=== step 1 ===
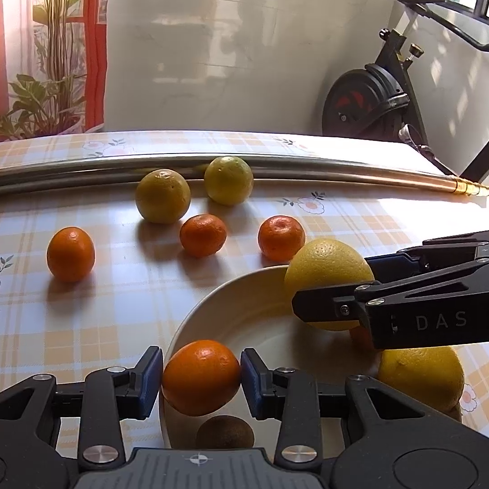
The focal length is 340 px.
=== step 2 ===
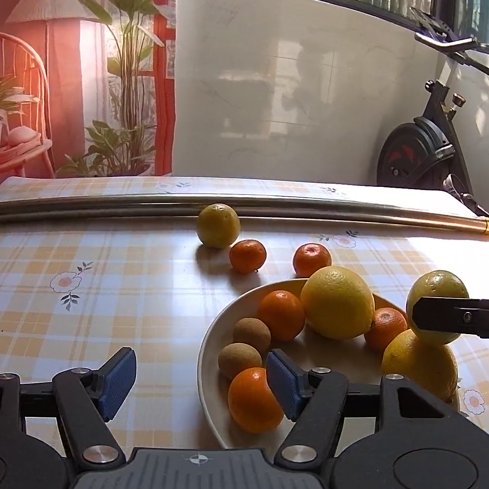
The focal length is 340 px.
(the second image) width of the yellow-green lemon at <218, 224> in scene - 0.045 metres
